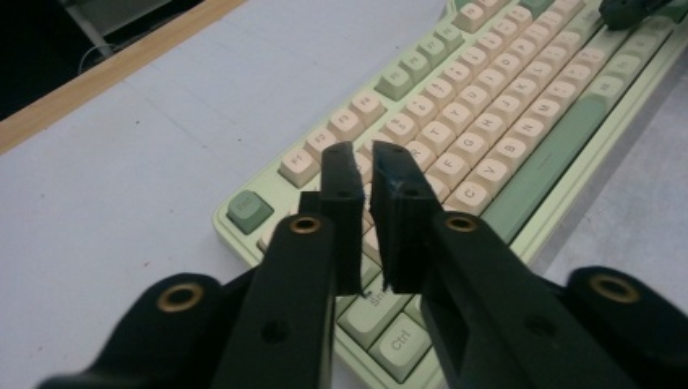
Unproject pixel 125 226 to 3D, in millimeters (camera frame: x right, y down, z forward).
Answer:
(-149, 21, 239)

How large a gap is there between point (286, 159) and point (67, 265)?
164 millimetres

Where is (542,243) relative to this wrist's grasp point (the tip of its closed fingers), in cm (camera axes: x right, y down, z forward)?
(9.3, 2.9, 6.5)

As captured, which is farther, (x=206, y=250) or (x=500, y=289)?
(x=206, y=250)

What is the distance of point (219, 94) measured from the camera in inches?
12.04

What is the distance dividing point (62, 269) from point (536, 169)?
291 millimetres

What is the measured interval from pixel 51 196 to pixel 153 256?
0.387 feet

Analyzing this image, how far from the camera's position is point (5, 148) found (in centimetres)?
33.0

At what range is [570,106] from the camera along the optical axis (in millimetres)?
209

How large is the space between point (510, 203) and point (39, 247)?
0.300 meters

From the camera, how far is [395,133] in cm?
20.2

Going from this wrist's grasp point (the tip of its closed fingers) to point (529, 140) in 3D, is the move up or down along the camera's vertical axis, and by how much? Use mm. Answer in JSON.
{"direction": "up", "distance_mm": 25}

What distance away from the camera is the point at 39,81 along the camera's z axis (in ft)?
4.322

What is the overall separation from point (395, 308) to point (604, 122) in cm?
16.2

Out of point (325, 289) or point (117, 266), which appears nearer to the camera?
point (325, 289)

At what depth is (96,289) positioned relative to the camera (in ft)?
0.701

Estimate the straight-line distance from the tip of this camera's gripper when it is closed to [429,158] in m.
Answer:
0.097

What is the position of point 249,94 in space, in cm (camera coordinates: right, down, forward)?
(-8.1, -8.6, 29.9)

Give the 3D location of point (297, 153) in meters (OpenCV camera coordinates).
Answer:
(-0.026, -0.024, 0.199)

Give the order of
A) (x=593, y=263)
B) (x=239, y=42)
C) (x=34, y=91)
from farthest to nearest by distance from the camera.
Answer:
1. (x=34, y=91)
2. (x=239, y=42)
3. (x=593, y=263)

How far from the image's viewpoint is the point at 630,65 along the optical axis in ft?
0.690

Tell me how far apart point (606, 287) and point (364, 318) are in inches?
4.03

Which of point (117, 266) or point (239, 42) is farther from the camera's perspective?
point (239, 42)

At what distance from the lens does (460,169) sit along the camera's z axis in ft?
0.608

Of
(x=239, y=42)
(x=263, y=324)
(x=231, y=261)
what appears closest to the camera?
(x=263, y=324)

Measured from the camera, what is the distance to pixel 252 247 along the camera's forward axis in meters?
0.181

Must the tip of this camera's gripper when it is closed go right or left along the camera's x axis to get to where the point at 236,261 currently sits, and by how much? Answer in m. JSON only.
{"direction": "left", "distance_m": 0.069}
